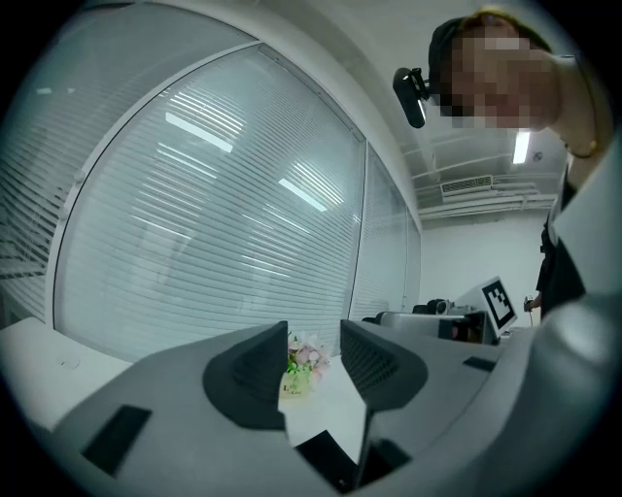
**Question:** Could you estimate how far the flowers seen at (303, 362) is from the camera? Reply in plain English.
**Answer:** The range from the camera to the flowers seen at (303, 362) is 29.6 centimetres.

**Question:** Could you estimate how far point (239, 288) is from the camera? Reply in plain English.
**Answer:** The range from the camera to point (239, 288) is 40.7 centimetres.

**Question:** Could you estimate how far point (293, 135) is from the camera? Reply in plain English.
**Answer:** The range from the camera to point (293, 135) is 56.8 centimetres.

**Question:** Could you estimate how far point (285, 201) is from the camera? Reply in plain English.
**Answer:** The range from the camera to point (285, 201) is 52.8 centimetres.

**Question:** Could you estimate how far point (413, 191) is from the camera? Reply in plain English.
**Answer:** The range from the camera to point (413, 191) is 223.9 centimetres.

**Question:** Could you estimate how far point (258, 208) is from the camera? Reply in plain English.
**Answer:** The range from the camera to point (258, 208) is 45.7 centimetres.

